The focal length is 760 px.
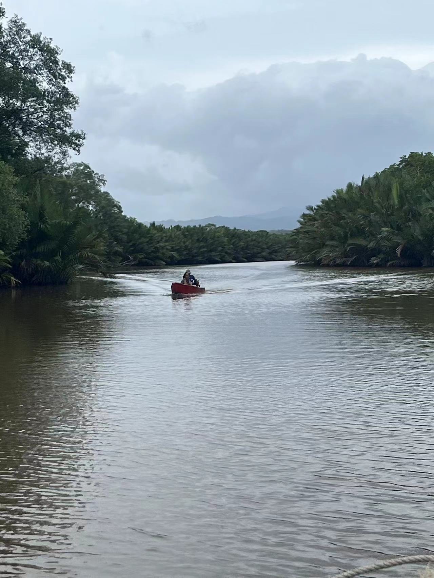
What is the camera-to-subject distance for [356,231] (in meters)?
56.0

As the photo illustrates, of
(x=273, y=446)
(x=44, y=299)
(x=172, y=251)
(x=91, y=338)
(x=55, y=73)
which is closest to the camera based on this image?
(x=273, y=446)

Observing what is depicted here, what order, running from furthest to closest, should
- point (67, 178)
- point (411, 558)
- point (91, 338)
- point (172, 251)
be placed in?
point (172, 251) → point (67, 178) → point (91, 338) → point (411, 558)

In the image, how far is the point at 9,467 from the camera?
660 centimetres

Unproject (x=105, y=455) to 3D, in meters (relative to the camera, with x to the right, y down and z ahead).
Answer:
(-1.00, 1.50, 6.84)

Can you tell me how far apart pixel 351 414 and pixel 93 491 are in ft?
11.2

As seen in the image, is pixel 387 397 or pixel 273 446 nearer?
pixel 273 446

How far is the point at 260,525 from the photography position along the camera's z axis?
5.04 meters

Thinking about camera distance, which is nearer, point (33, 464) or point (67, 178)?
point (33, 464)

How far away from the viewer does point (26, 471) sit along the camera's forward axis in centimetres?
644

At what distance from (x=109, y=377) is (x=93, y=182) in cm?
6872

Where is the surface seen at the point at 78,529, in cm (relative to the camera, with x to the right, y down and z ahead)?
(-92, 160, 506)

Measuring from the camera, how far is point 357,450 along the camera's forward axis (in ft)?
22.4

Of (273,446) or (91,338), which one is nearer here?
(273,446)

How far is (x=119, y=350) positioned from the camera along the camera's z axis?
46.3 feet

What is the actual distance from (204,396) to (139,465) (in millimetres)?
3055

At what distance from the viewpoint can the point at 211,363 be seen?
40.6ft

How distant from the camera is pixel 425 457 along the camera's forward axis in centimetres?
653

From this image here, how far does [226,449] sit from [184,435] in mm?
702

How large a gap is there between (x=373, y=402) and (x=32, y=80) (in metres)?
33.9

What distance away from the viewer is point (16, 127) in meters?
40.9

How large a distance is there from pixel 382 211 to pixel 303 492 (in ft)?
163

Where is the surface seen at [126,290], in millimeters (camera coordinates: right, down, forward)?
(-4071, 46, 34344)
